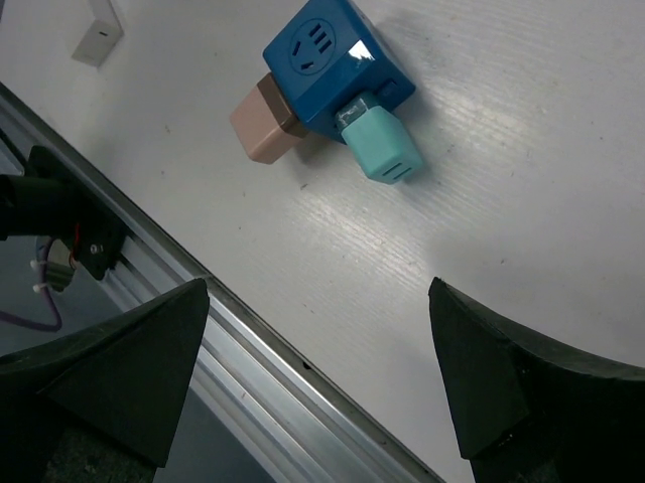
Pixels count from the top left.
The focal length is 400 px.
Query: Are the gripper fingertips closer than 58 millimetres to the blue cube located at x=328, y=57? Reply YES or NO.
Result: NO
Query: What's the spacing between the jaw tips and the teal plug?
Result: Close to 103 millimetres.
